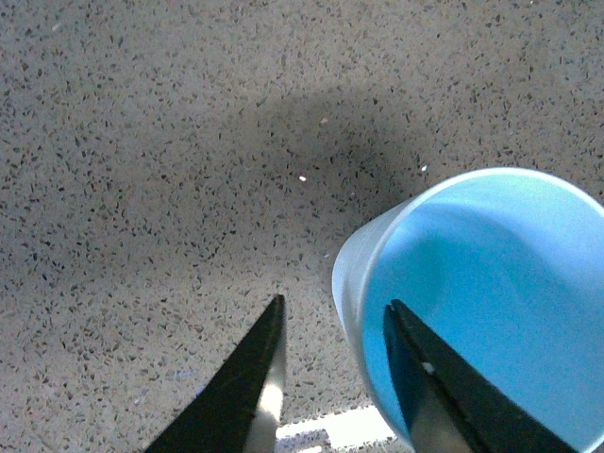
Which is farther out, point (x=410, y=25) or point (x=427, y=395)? Point (x=410, y=25).
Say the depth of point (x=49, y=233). Around 158 mm.
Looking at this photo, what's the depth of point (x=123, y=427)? Around 159 mm.
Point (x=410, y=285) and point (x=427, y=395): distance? Around 99 mm.
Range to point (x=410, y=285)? Around 171 mm.
